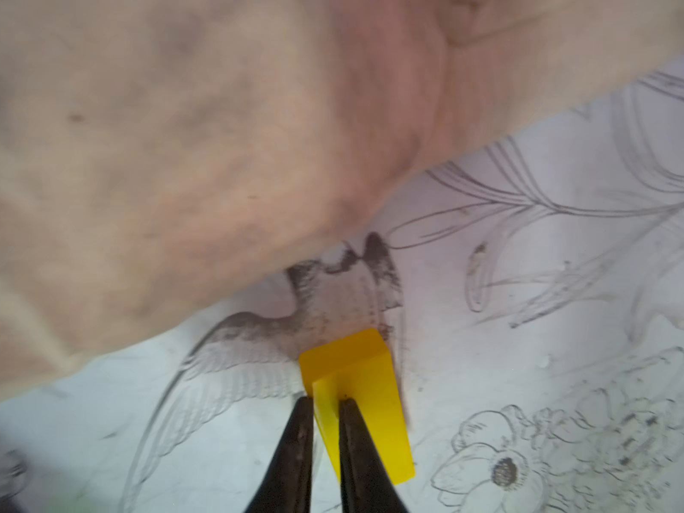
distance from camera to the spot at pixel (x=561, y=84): 8.5 centimeters
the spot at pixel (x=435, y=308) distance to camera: 11.1 centimeters
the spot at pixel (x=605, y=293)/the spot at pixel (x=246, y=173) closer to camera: the spot at pixel (x=246, y=173)
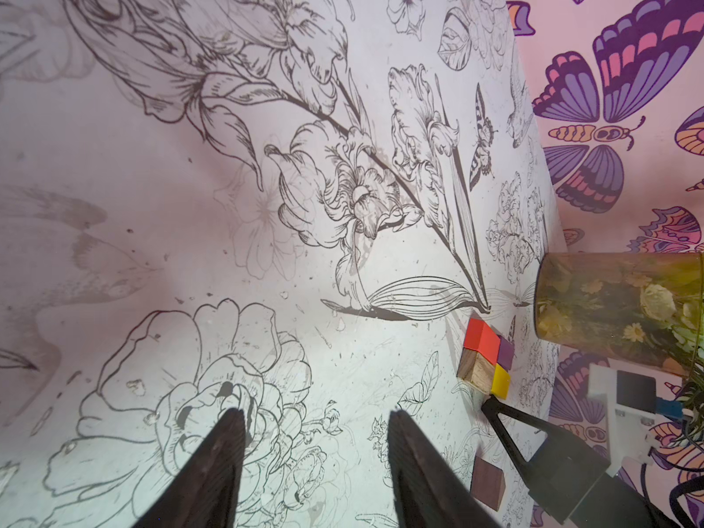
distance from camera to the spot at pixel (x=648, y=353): 46.2 centimeters
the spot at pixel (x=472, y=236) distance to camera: 32.2 centimeters
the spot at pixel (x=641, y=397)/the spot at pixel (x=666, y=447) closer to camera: the spot at pixel (x=641, y=397)
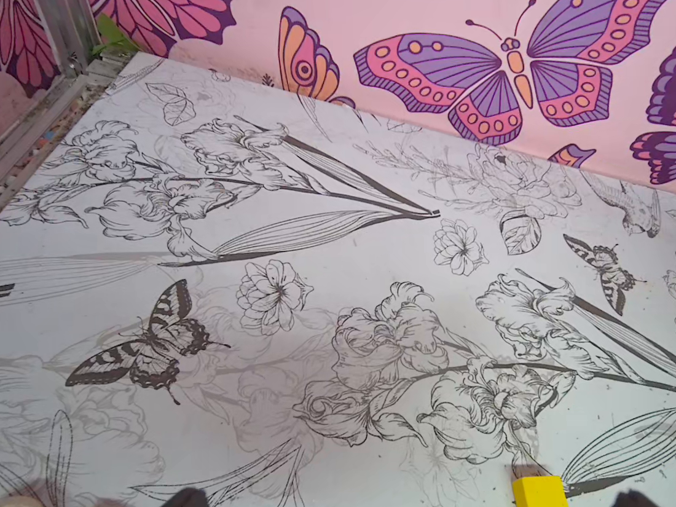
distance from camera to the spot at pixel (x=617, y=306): 36.3 centimeters
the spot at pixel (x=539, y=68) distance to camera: 44.9 centimeters
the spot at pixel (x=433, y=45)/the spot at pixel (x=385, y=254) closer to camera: the spot at pixel (x=385, y=254)
